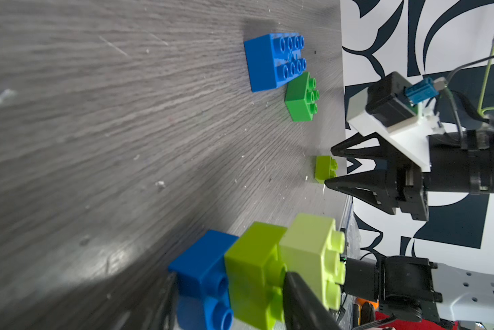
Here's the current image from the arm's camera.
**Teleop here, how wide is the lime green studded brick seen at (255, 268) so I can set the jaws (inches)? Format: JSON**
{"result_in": 0.8}

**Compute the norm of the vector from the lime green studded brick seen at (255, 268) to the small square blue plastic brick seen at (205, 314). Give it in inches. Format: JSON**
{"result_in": 0.9}

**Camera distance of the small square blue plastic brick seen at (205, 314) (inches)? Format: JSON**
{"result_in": 3.0}

